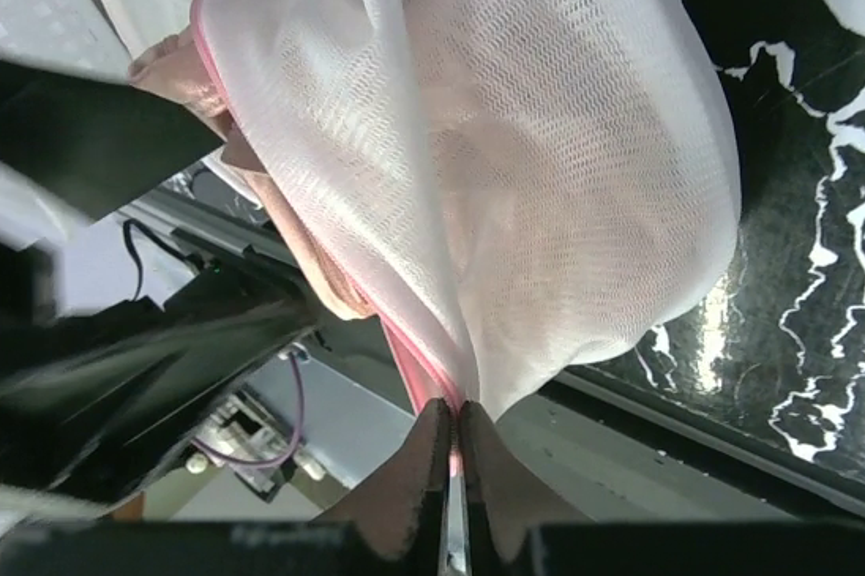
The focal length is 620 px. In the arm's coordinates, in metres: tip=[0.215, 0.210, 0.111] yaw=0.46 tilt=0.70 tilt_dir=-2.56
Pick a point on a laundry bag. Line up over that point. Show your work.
Laundry bag: pixel (583, 182)
Spot straight below the gripper: (554, 305)
Gap right in the image ~ -0.005 m (measured in the arm's xy plane; from this camera angle, the point appears right of the landing spot)
Gap up in the image ~ 0.030 m
Image right, in the arm's axes = (cos(yaw), sin(yaw)) = (cos(0.46), sin(0.46)) = (0.896, 0.444)
Image up, in the arm's axes = (-sin(yaw), cos(yaw)) = (-0.444, 0.896)
Move = gap right * image right + gap up * image up = -0.005 * (0.896, 0.444) + 0.030 * (-0.444, 0.896) = (-0.018, 0.025) m
New position = tip + move = (0.215, 0.210) + (-0.018, 0.025) = (0.197, 0.235) m
Length of the move = sqrt((-0.018)**2 + 0.025**2) = 0.031 m
Lined up before moving (within 0.02 m)? 0.031 >= 0.02, so no
